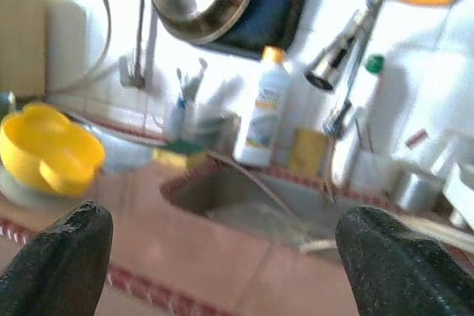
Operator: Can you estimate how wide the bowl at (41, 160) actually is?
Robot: 4.3in.
